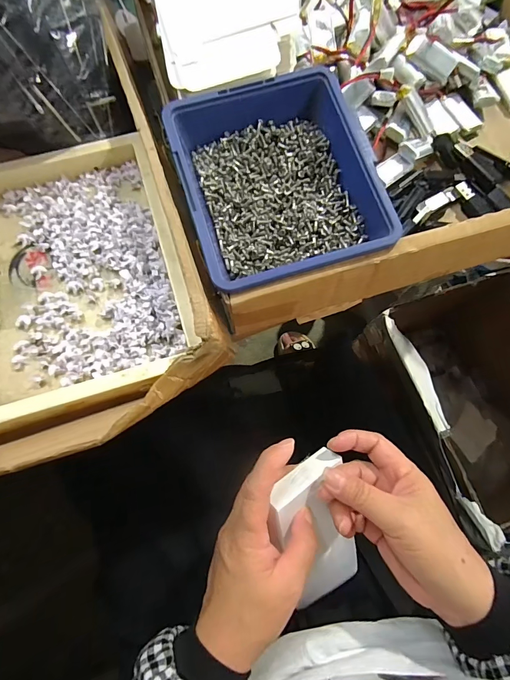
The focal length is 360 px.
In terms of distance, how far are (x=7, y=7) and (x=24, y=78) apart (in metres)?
0.034

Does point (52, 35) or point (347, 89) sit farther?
point (347, 89)

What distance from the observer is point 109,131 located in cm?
28.4

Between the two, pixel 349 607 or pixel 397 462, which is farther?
pixel 349 607

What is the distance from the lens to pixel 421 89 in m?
0.306

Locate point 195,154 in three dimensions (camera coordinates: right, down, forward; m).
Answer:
(-0.043, -0.134, 0.257)

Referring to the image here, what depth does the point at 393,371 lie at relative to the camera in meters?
0.710

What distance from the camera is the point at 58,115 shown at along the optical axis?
25.8cm

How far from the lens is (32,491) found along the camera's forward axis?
108.6 centimetres

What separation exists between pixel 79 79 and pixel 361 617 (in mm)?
477

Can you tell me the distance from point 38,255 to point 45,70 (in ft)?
0.403

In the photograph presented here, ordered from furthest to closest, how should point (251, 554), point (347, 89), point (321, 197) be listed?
point (347, 89)
point (321, 197)
point (251, 554)

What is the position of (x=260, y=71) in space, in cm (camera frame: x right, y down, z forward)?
(0.3, -18.6, 24.5)

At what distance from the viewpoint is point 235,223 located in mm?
249

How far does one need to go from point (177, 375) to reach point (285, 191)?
154 mm

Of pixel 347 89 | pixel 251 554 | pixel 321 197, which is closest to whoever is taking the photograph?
pixel 251 554

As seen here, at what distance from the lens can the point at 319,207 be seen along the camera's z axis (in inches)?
9.93

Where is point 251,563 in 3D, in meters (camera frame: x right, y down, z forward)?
(-0.002, 0.143, 0.228)

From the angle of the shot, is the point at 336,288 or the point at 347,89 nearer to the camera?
the point at 336,288

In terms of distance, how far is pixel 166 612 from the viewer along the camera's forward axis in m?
0.342

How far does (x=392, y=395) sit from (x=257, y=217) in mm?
613

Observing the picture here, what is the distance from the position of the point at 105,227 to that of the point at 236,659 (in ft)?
1.009

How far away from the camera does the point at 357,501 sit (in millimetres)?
246
